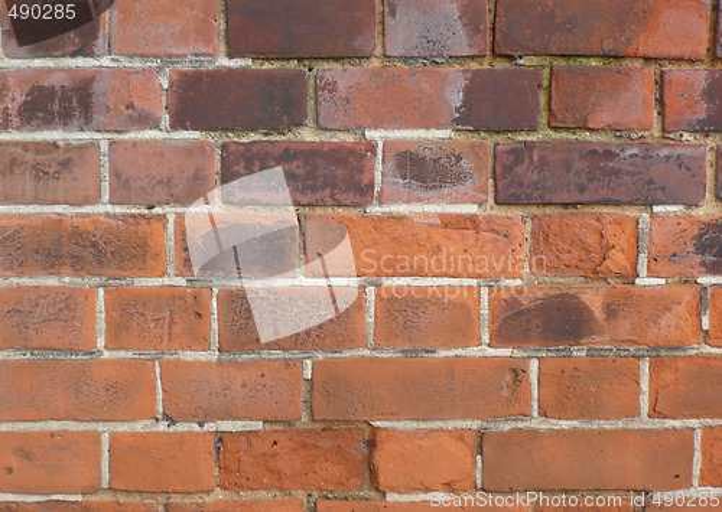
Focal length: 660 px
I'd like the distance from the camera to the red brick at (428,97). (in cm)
67.3

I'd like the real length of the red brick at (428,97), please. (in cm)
22.3

